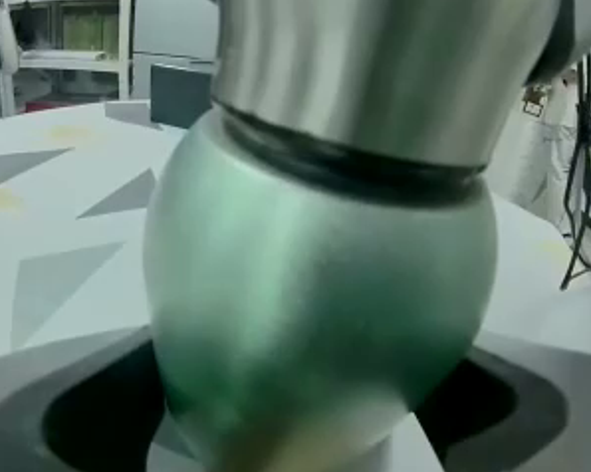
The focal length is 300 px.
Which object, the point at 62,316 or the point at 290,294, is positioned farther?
the point at 62,316

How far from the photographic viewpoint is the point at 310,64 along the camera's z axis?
0.153 ft

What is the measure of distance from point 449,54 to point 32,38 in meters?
2.637

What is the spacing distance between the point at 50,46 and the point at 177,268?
253.3cm

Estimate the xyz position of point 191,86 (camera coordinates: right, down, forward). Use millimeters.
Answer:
(-113, -159, 283)

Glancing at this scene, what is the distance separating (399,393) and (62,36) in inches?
98.22

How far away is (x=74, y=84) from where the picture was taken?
1796 mm

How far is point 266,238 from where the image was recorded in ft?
0.175

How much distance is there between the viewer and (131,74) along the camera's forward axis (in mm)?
1463

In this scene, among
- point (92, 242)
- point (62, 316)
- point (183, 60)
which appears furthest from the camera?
point (183, 60)

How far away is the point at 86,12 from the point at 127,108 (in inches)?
76.12

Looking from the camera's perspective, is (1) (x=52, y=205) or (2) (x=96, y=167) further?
(2) (x=96, y=167)

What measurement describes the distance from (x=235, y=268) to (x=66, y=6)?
7.935ft

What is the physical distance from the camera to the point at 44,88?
178.5cm

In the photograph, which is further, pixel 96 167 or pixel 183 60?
pixel 183 60

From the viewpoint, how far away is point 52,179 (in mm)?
184

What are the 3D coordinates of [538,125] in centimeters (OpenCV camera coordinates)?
(162.0, -66.2, 156.9)

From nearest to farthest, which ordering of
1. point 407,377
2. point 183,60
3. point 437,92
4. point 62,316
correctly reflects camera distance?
point 437,92 < point 407,377 < point 62,316 < point 183,60

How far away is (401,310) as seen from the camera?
0.057 metres

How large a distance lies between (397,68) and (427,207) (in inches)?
1.03

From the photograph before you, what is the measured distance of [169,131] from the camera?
0.975 feet

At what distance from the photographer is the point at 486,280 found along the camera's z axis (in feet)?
0.219

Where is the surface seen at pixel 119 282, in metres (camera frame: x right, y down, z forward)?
(-0.084, 0.025, 0.133)
